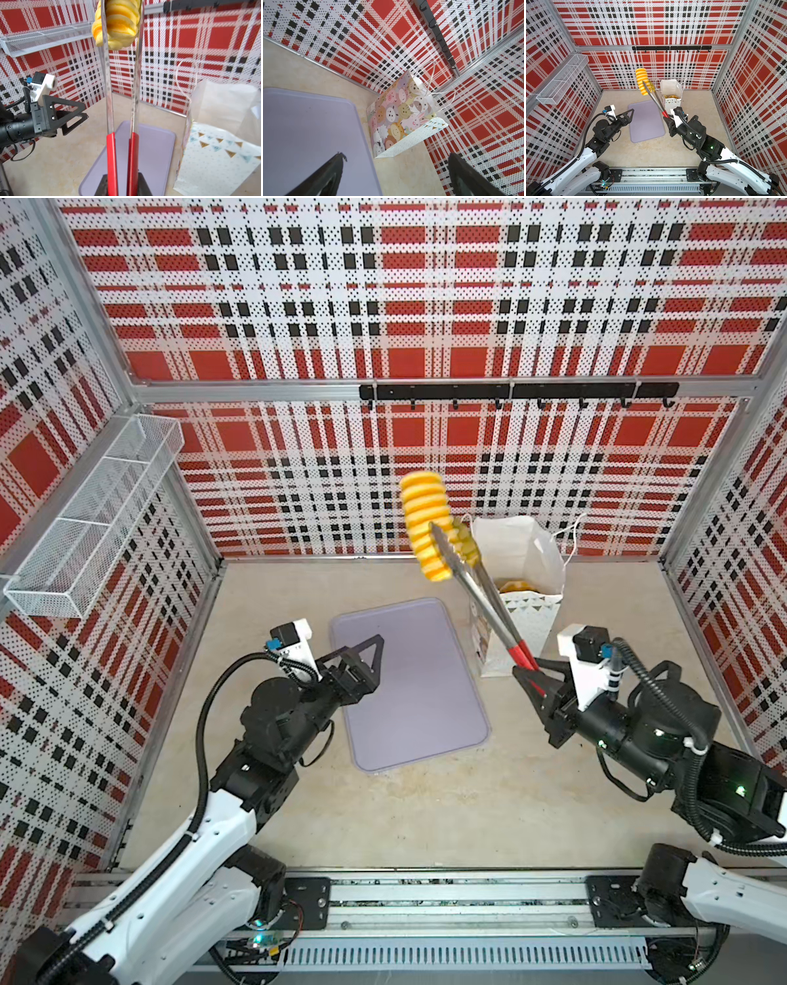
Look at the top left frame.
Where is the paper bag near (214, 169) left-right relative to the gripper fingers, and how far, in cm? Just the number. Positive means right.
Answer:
19.9
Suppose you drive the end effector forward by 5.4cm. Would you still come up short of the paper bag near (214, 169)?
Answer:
yes
